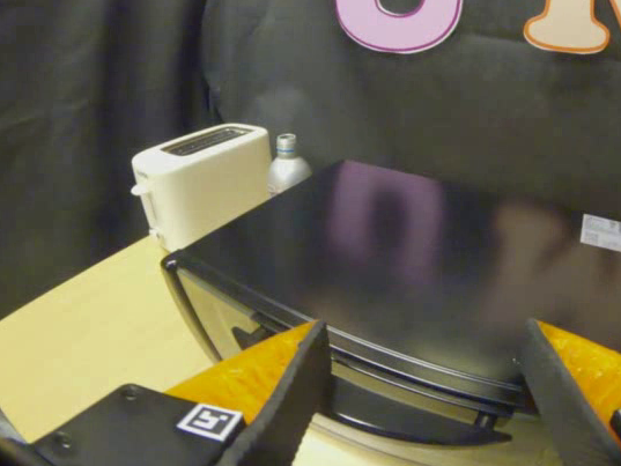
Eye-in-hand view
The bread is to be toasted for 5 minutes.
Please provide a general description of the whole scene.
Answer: A glossy black appliance with a front handle stands on a light wooden surface, with a white slot toaster and a bottle behind it. Dark fabric hangs in the background, bearing parts of large colored letters. The two jaws of a gripper, with orange inner sections, are visible in the foreground.
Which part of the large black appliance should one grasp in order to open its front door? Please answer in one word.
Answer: Handle
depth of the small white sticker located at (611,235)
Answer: 0.212 m
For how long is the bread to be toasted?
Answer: 5 minutes
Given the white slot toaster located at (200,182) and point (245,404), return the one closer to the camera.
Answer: point (245,404)
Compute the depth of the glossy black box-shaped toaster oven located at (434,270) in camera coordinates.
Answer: 0.213 m
